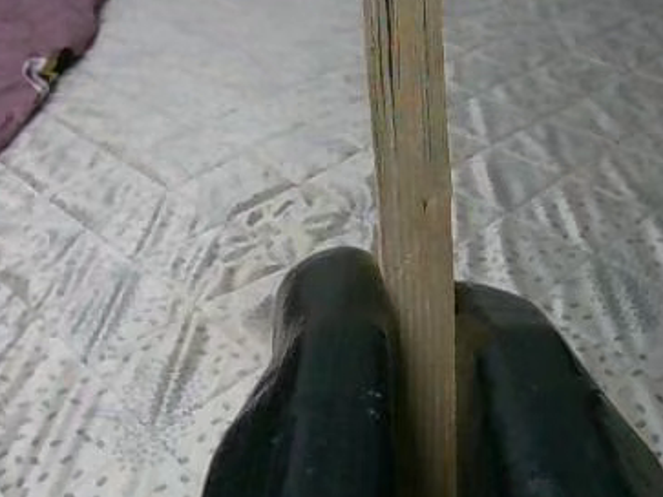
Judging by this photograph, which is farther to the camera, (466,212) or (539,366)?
(466,212)

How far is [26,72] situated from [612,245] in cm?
79.0

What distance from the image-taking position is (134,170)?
0.84 metres

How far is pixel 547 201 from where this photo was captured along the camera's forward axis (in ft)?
2.40

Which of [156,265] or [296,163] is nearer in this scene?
[156,265]

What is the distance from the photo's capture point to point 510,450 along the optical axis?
0.204 feet

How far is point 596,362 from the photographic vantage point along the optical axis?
0.56 metres

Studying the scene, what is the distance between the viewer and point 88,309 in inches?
26.00

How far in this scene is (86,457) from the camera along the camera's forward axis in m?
0.53

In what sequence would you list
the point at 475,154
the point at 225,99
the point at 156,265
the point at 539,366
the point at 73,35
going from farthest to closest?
the point at 73,35 > the point at 225,99 > the point at 475,154 > the point at 156,265 > the point at 539,366

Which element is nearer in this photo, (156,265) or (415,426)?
(415,426)

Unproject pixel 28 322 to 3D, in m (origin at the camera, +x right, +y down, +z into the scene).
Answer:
(-0.263, 0.065, 0.655)

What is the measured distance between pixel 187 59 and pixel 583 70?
55.5 centimetres

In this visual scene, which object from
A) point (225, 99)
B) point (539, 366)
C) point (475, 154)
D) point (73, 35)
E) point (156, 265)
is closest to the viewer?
point (539, 366)

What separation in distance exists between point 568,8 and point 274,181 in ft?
2.07

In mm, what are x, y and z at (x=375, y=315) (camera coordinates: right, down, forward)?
(4, 7, 74)

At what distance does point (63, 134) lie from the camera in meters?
0.93

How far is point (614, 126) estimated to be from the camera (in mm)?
845

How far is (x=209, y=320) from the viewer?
0.63 m

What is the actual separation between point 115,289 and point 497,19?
0.74m

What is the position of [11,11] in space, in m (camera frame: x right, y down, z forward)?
(-0.501, -0.371, 1.180)

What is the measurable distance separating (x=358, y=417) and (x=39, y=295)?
67.7 cm

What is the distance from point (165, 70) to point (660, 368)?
779 millimetres
